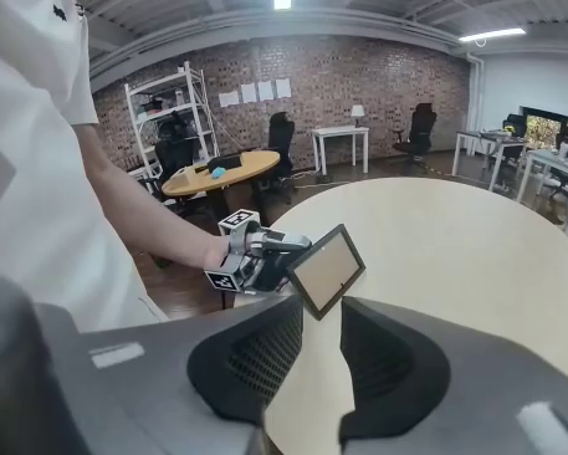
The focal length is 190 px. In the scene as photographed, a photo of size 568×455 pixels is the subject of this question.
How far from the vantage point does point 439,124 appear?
8.221 feet

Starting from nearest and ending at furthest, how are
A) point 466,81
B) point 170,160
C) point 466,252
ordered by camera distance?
1. point 466,252
2. point 170,160
3. point 466,81

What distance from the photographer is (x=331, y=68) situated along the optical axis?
6.793 feet

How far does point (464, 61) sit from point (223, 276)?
4.946 metres

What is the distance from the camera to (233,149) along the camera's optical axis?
2.593 metres

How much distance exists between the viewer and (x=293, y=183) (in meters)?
2.498

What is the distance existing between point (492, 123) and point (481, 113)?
1.076 ft

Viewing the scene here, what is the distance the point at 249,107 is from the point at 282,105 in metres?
0.458

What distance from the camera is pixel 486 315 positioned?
18.3cm

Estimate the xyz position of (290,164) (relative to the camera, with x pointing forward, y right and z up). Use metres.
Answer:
(2.003, 0.054, 0.684)

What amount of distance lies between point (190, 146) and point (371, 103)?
258.2 cm

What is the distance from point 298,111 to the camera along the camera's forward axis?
7.813ft

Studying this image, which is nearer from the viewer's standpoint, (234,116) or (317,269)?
(317,269)

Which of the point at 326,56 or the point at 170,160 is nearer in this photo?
the point at 170,160

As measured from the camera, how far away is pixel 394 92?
2.247 meters

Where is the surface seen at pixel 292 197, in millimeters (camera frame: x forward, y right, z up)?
(2177, 95, 352)

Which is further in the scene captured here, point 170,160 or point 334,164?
point 334,164

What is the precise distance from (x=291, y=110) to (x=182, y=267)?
2.313 metres

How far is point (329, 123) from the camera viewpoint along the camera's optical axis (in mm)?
2504

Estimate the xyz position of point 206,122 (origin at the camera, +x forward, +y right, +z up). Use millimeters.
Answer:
(2332, -1091, 1379)

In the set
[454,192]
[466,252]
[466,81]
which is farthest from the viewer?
[466,81]

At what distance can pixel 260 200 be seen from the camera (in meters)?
1.522

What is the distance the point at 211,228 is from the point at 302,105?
6.564 feet
